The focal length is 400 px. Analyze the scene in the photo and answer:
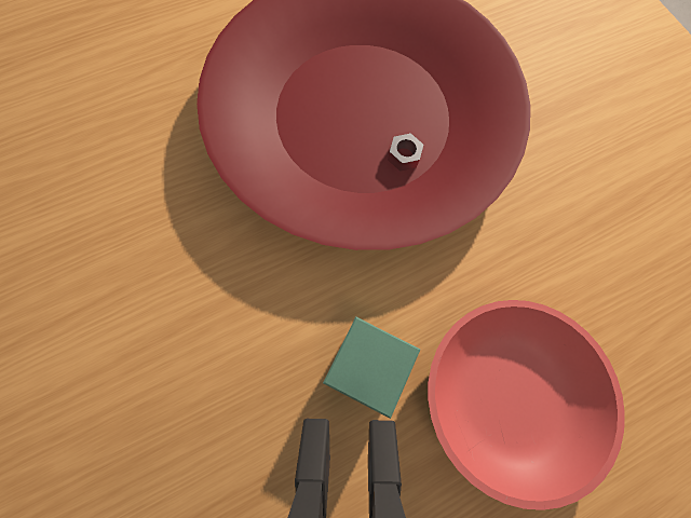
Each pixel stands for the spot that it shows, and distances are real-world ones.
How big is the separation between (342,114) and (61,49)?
0.170m

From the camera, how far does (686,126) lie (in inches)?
9.07

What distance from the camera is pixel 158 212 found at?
0.204m

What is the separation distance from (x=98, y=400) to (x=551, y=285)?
0.221m

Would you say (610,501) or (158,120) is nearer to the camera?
(610,501)

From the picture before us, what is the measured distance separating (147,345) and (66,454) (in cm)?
5.4

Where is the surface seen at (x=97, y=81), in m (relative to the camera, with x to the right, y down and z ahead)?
(-0.141, -0.101, 0.226)

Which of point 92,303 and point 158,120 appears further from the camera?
point 158,120

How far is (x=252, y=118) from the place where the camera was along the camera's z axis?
0.211 meters

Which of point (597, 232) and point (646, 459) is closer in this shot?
point (646, 459)

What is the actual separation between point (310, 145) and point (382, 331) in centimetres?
11.1

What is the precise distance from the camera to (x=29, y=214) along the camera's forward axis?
20.2 centimetres

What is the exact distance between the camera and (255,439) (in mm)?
175

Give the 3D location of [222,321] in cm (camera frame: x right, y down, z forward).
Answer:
(-5.9, 3.0, 18.9)

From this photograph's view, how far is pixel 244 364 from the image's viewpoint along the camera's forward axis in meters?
0.184

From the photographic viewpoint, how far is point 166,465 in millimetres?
171

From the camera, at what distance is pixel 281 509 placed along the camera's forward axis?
6.60 inches
